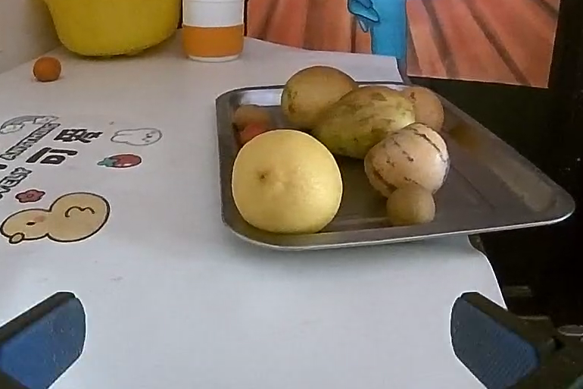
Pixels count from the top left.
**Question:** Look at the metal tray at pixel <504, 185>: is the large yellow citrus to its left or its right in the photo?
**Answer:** left

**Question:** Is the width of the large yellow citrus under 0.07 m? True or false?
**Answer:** true

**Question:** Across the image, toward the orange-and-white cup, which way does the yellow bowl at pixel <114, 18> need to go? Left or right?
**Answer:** right

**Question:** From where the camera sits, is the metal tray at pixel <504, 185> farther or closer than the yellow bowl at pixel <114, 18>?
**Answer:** closer

